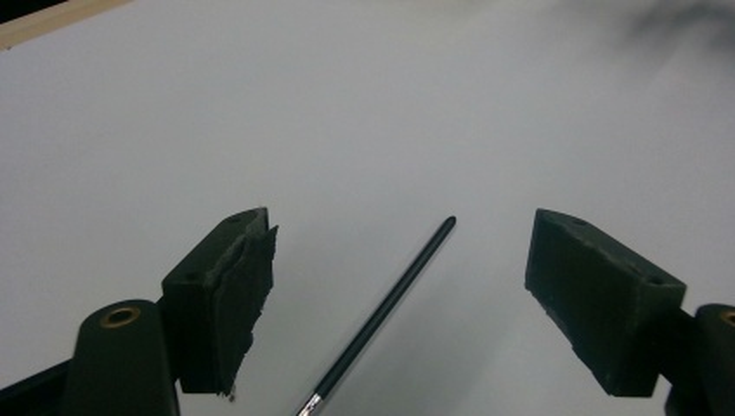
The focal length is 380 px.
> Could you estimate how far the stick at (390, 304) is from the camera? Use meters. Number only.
0.185
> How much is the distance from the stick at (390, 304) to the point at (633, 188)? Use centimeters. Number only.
17.1
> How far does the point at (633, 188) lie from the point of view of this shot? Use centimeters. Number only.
23.1
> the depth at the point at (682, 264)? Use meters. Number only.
0.202
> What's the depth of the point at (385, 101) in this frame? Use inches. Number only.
10.8
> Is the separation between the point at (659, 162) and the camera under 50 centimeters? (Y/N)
Y
